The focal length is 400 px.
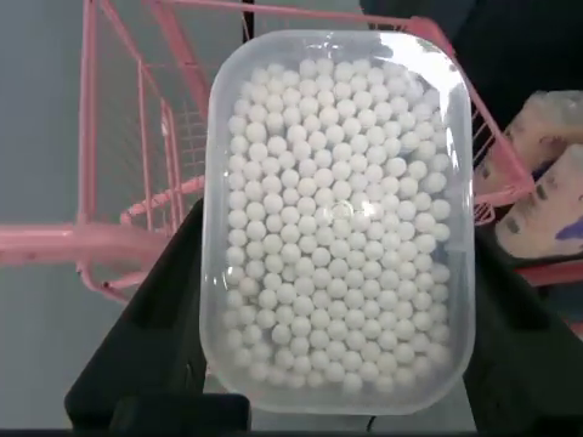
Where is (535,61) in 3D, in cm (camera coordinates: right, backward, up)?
(38.3, -62.7, 24.8)

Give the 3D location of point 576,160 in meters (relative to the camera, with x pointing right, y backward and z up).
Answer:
(0.345, -0.481, 0.070)

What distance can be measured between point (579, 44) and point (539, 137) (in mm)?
206

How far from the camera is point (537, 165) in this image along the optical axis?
56.7cm

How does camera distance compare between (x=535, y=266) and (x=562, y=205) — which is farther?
(x=535, y=266)

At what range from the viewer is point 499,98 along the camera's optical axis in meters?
0.68

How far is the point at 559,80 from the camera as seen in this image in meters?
0.67

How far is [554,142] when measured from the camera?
1.763ft

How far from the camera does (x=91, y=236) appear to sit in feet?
0.75

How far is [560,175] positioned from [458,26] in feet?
0.80

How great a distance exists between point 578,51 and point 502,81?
116mm

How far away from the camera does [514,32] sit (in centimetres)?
57.1

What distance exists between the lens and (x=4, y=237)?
0.685 feet

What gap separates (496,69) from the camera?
62.7cm

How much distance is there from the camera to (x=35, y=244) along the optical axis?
21.4 cm

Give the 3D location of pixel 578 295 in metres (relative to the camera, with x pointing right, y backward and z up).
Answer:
(0.757, -1.040, -0.203)

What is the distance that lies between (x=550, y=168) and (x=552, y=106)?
8.2 cm

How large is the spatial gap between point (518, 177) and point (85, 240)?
429 millimetres

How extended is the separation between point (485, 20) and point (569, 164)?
0.23m
